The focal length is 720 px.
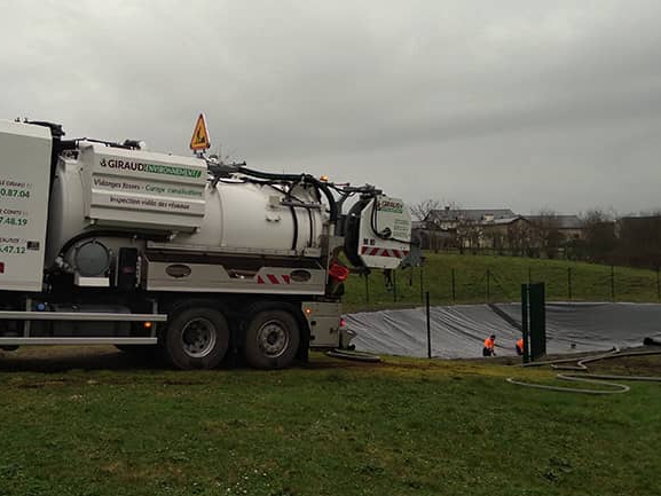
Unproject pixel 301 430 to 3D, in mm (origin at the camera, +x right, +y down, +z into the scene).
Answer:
(-278, 1740, 6806)

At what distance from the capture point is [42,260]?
963cm

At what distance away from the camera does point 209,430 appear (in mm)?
6507

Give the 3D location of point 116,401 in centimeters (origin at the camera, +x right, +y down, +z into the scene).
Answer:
(-231, 166, 752)

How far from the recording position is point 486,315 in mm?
30633

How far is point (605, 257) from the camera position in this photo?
196 ft

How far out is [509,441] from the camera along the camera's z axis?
7077 mm

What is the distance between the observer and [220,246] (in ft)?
36.6

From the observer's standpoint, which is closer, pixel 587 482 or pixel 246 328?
pixel 587 482

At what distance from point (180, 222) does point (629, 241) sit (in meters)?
55.5

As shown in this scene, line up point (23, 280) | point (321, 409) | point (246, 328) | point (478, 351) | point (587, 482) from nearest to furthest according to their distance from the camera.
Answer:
point (587, 482) → point (321, 409) → point (23, 280) → point (246, 328) → point (478, 351)

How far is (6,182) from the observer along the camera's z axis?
30.3 ft

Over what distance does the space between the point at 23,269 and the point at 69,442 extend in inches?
173

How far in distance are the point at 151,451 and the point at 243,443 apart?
0.81m

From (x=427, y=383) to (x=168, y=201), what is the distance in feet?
15.2

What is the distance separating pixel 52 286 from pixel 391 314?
1790 centimetres

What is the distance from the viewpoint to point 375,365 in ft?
42.9

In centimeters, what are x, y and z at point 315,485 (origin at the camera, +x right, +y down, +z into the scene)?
(-11, 175, 525)

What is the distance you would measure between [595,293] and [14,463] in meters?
42.2

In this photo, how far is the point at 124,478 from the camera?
5.10 metres

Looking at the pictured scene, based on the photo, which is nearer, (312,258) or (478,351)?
(312,258)

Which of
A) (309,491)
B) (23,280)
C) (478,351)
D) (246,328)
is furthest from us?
(478,351)

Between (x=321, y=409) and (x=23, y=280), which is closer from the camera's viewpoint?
(x=321, y=409)
